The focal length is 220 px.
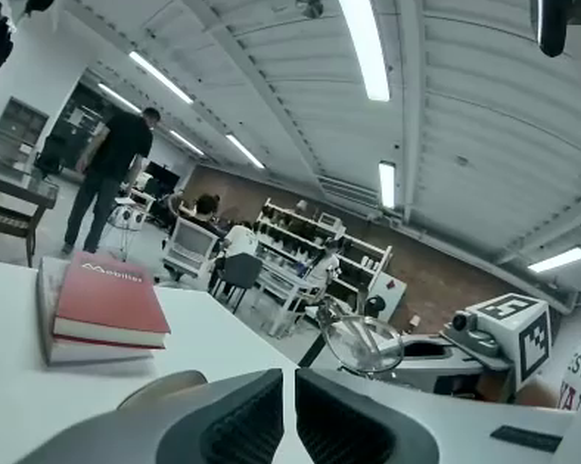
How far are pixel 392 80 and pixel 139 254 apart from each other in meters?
3.700

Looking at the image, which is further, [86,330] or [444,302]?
[444,302]

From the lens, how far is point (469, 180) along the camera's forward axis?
2432 mm

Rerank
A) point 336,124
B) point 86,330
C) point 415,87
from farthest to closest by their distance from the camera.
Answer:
point 336,124 > point 415,87 > point 86,330

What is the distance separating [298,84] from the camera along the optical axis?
2.572 metres

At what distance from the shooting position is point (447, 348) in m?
0.179

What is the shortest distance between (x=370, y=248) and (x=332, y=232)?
0.835 meters

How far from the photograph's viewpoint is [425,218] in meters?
3.949

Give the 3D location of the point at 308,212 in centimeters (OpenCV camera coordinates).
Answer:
(39.5, -41.6, 478.3)

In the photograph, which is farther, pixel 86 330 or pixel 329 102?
pixel 329 102

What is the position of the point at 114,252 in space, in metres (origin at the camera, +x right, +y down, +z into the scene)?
(-2.247, 0.206, 2.387)

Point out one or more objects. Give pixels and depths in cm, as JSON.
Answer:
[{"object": "case", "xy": [161, 388], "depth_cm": 20.9}]

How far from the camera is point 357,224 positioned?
445.9 centimetres

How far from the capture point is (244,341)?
0.553 metres

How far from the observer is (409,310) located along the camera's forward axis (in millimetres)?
3691

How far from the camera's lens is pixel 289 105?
3.079m

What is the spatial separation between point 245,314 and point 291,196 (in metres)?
2.860

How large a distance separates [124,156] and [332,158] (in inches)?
127.59
